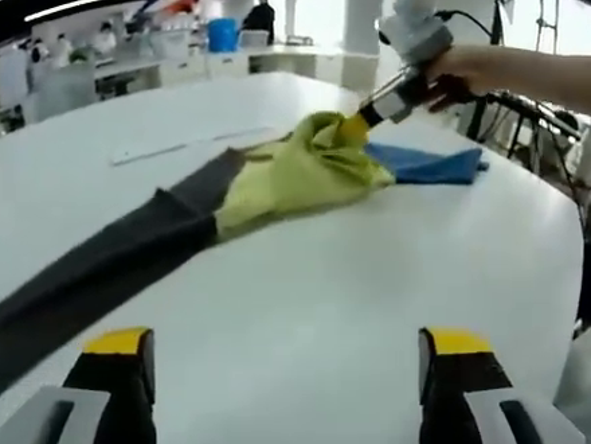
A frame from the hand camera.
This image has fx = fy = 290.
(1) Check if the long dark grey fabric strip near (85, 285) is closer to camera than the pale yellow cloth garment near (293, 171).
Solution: Yes.
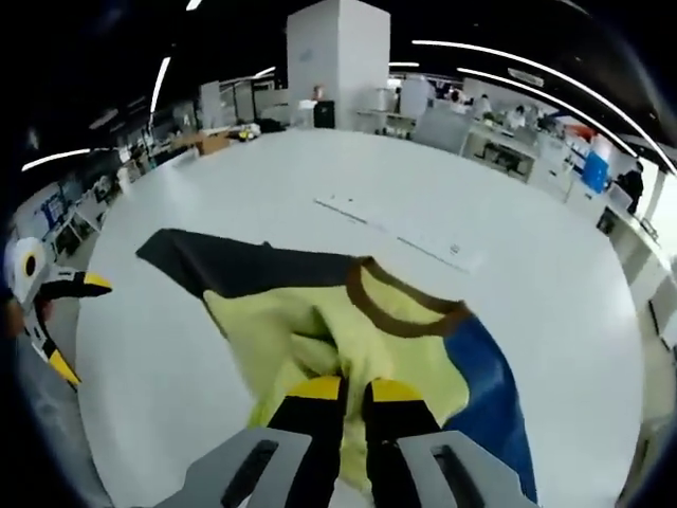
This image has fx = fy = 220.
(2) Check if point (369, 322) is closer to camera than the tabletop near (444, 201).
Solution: Yes.
